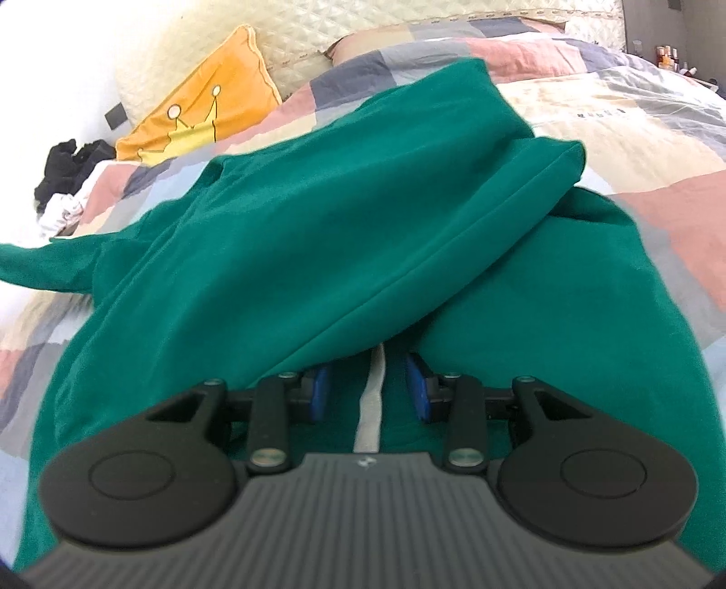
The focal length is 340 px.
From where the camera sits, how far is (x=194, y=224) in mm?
181

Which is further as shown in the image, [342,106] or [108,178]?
[108,178]

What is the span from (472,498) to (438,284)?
0.342 ft

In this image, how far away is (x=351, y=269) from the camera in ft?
0.54

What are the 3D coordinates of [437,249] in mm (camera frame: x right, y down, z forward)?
(31, -15, 153)

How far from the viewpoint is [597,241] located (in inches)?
6.45

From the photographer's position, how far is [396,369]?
0.474ft

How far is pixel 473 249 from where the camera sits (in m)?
0.16

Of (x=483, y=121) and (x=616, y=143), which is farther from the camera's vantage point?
(x=616, y=143)

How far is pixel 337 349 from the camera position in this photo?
0.408 feet

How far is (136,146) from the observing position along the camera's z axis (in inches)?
33.04

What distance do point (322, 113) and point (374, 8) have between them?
498mm

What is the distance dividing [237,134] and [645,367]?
824mm

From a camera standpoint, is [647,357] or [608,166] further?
[608,166]

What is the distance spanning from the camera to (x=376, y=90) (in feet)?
1.90

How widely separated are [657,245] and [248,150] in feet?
2.12

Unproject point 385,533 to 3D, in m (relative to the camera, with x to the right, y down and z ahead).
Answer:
(0.002, 0.038, 0.040)

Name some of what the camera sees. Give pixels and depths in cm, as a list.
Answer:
- green garment (317,236): 16.8 cm
- orange cushion (204,104): 77.5 cm
- bed (636,149): 30.0 cm
